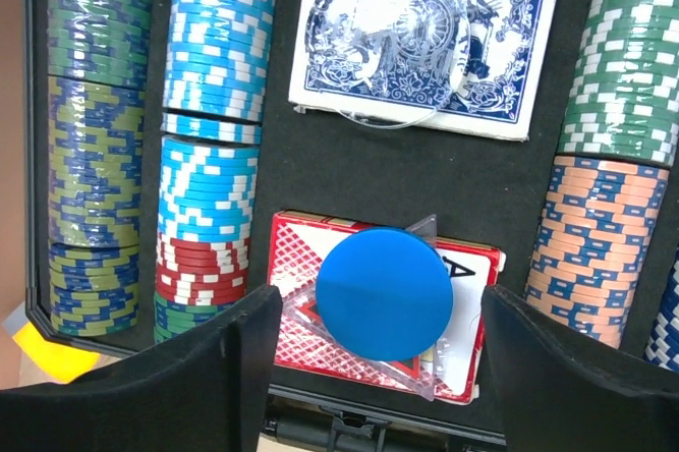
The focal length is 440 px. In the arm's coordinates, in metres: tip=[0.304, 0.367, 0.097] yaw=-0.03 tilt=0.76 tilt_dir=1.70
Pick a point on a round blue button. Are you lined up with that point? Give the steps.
Round blue button: at (384, 292)
Spot straight below the gripper: (384, 288)
Error right in the image ≈ 0.000 m
Error up in the image ≈ -0.001 m
Image right, in the arm's axes = (cos(yaw), sin(yaw)) = (cos(-0.03), sin(-0.03)) = (1.000, -0.030)
Image up, in the arm's axes = (-sin(yaw), cos(yaw)) = (0.030, 1.000)
Move = error right × image right + error up × image up = 0.000 × (1.000, -0.030) + (-0.001) × (0.030, 1.000) = (0.000, -0.001) m
Goal = tip + move = (0.304, 0.367) + (0.000, -0.001) = (0.304, 0.366) m
Length of the move = √(0.000² + (-0.001)²) = 0.001 m
Lined up (within 0.02 m)? 0.001 < 0.02, so yes
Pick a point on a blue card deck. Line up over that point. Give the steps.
Blue card deck: at (419, 58)
Spot straight below the gripper: (384, 288)
Error right in the image ≈ 0.011 m
Error up in the image ≈ 0.081 m
Image right, in the arm's axes = (cos(yaw), sin(yaw)) = (cos(-0.03), sin(-0.03)) = (1.000, -0.030)
Image up, in the arm's axes = (-sin(yaw), cos(yaw)) = (0.030, 1.000)
Move = error right × image right + error up × image up = 0.011 × (1.000, -0.030) + 0.081 × (0.030, 1.000) = (0.013, 0.081) m
Goal = tip + move = (0.304, 0.367) + (0.013, 0.081) = (0.317, 0.448) m
Length of the move = √(0.013² + 0.081²) = 0.082 m
Lined up to begin with (within 0.02 m)? 0.082 ≥ 0.02, so no
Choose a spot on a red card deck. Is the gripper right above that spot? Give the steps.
Red card deck: at (297, 262)
Spot straight below the gripper: (384, 288)
Error right in the image ≈ -0.037 m
Error up in the image ≈ 0.006 m
Image right, in the arm's axes = (cos(yaw), sin(yaw)) = (cos(-0.03), sin(-0.03)) = (1.000, -0.030)
Image up, in the arm's axes = (-sin(yaw), cos(yaw)) = (0.030, 1.000)
Move = error right × image right + error up × image up = -0.037 × (1.000, -0.030) + 0.006 × (0.030, 1.000) = (-0.037, 0.007) m
Goal = tip + move = (0.304, 0.367) + (-0.037, 0.007) = (0.267, 0.374) m
Length of the move = √((-0.037)² + 0.007²) = 0.038 m
Lined up (within 0.02 m)? 0.038 ≥ 0.02, so no
